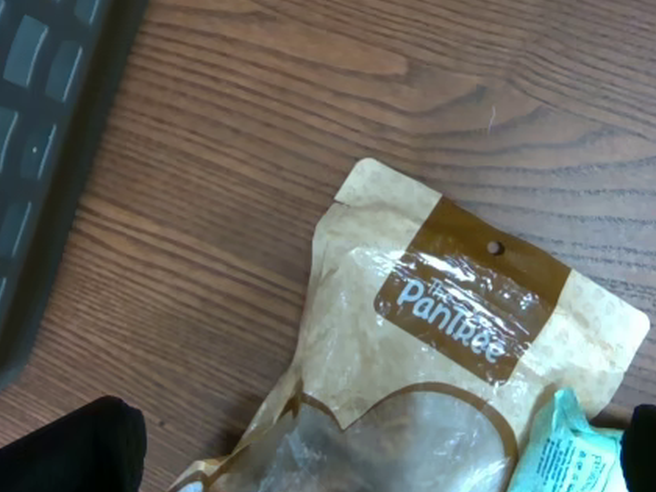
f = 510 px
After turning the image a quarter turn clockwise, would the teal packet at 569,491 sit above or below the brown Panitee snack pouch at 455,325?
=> below
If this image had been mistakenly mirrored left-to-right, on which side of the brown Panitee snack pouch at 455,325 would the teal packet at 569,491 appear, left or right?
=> left
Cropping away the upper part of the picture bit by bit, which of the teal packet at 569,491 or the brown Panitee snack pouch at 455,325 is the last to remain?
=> the teal packet
